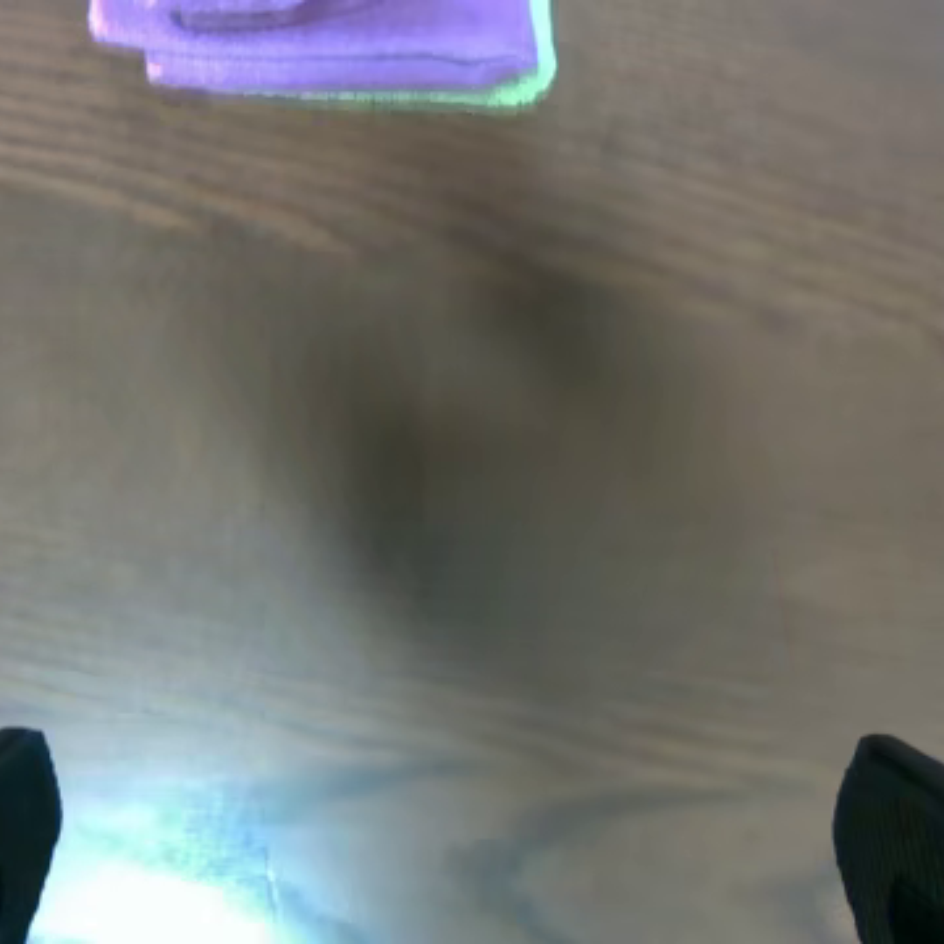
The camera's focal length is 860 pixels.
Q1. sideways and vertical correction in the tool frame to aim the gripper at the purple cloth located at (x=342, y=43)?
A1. left 0.04 m, up 0.08 m

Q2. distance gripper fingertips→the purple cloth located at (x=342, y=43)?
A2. 0.29 m

